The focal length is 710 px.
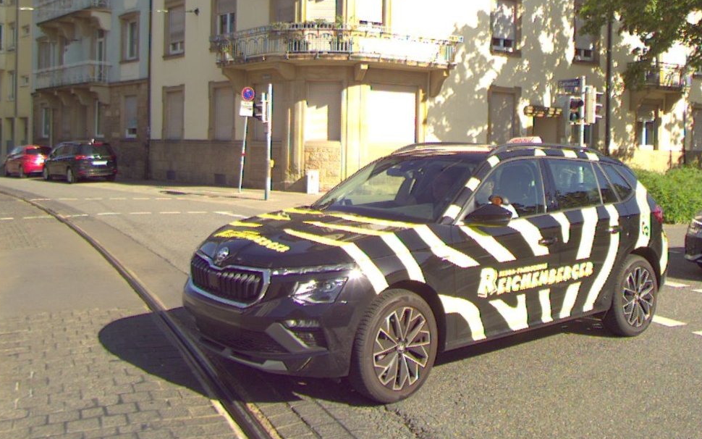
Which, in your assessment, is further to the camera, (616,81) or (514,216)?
(616,81)

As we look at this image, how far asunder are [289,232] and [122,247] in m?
6.05

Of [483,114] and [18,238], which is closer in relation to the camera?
[18,238]

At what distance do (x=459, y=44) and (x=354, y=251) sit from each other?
22.3m

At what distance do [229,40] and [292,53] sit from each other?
3.86 meters

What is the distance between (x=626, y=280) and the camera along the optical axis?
586cm

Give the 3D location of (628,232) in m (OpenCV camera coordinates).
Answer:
(2.25, 0.10, 5.76)

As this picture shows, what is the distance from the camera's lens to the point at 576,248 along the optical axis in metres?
5.36

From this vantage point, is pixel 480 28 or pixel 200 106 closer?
pixel 480 28

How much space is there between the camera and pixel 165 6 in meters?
29.5

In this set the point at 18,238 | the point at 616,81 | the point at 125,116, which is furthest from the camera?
the point at 125,116

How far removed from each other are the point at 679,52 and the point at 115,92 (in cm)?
2580

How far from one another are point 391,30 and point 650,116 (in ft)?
46.0

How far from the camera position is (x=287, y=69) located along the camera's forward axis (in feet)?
76.4

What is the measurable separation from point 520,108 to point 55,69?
2339cm

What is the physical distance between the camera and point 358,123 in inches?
920

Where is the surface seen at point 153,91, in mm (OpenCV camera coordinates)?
(-8414, -5256, 30236)

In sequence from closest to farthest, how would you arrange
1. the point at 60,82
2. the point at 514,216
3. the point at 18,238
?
the point at 514,216, the point at 18,238, the point at 60,82

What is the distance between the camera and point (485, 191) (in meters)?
4.67

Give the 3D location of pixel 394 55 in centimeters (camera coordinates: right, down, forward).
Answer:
(144, -511, 2272)

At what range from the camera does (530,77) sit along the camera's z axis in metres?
27.1

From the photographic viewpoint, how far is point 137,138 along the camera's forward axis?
103 feet

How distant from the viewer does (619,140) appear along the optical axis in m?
29.8
